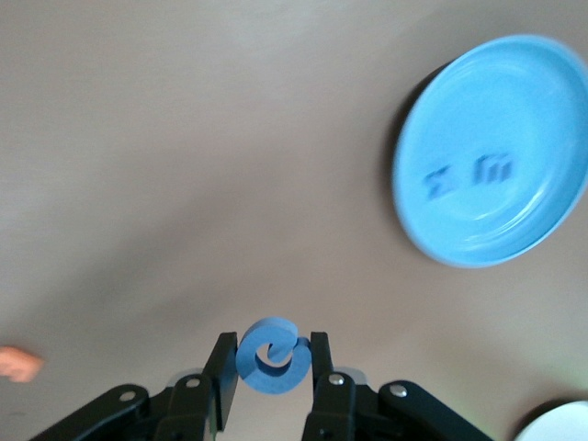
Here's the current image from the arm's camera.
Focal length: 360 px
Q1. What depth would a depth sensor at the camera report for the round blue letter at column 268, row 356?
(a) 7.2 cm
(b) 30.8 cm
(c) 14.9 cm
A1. c

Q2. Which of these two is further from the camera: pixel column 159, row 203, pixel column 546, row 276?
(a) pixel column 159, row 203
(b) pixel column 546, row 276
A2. b

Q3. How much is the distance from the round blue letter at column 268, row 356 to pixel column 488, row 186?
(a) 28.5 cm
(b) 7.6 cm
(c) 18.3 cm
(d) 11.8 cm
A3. a

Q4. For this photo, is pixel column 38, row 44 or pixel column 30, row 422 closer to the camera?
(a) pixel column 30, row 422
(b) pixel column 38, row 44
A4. b

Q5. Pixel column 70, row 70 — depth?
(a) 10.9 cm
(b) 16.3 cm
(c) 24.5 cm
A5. c

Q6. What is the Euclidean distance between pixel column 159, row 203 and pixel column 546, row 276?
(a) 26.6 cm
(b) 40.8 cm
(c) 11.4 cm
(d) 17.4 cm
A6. b

